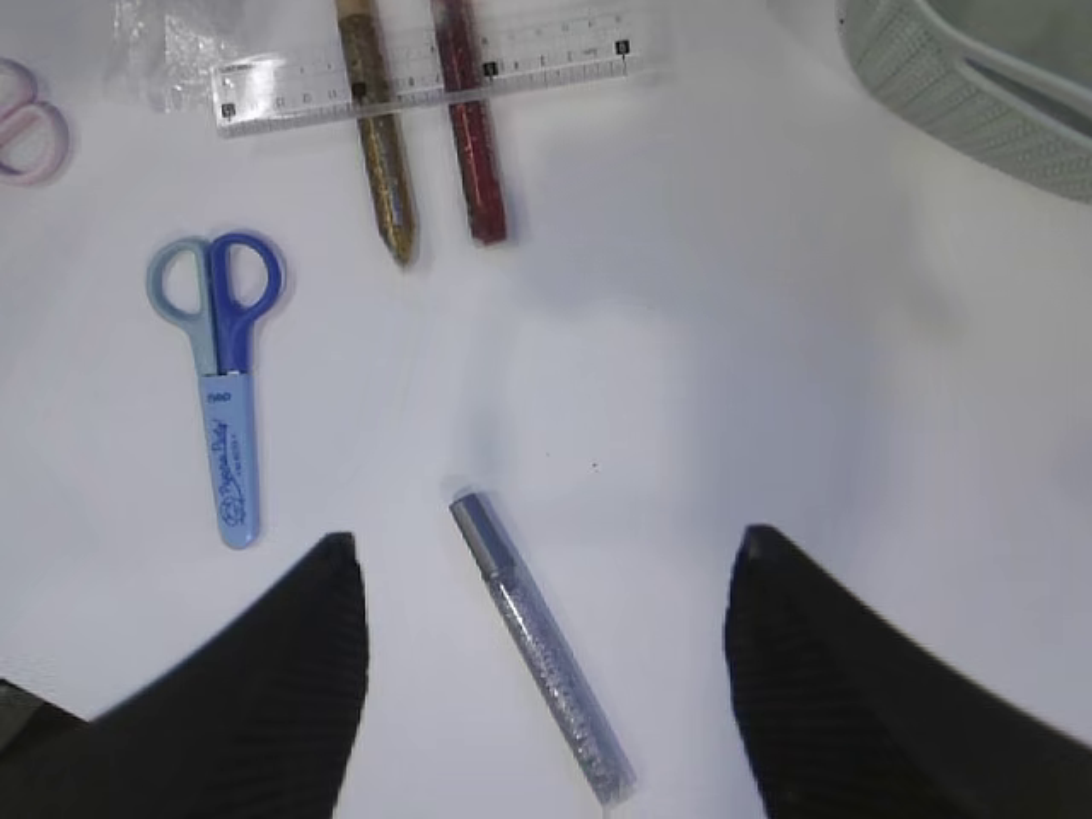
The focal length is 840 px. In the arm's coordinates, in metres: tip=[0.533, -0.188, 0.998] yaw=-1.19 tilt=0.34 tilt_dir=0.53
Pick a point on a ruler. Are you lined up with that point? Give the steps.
Ruler: at (427, 77)
Going straight down, the gripper lands at: (559, 398)
Offset right in the picture: about -0.051 m
Offset up in the picture: about 0.124 m
Picture right, in the arm's axes = (cos(yaw), sin(yaw)) = (cos(-1.19), sin(-1.19)) = (0.372, -0.928)
Picture up, in the arm's axes = (-sin(yaw), cos(yaw)) = (0.928, 0.372)
Move = offset right * picture right + offset up * picture up = -0.051 * (0.372, -0.928) + 0.124 * (0.928, 0.372) = (0.096, 0.093) m
Target = tip + move = (0.533, -0.188) + (0.096, 0.093) = (0.629, -0.095) m
Distance to move = sqrt(0.096^2 + 0.093^2) = 0.134 m
Lined up (within 0.02 m)? 0.134 >= 0.02, so no
